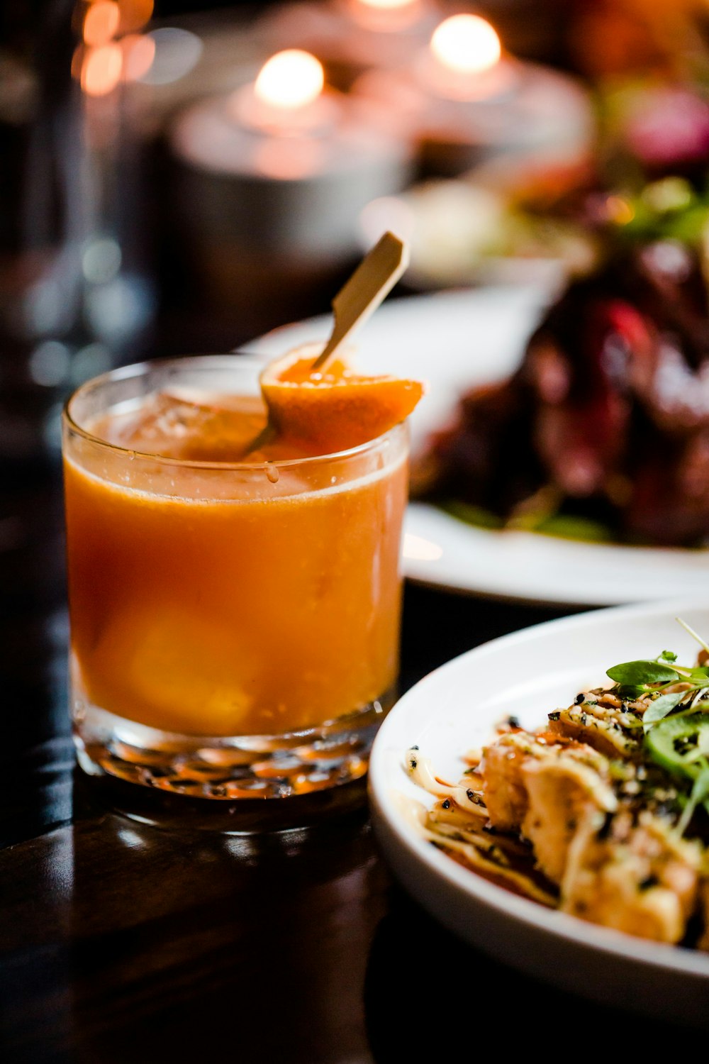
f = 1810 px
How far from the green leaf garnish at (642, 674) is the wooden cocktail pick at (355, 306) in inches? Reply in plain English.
My estimate is 4.5 inches.

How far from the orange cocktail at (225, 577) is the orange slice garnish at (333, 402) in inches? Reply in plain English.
My estimate is 1.9 inches.

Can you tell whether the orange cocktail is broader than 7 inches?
No.

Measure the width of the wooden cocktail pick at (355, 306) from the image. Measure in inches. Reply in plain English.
That'd be about 0.4 inches.

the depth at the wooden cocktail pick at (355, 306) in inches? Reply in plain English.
It's 17.6 inches away.

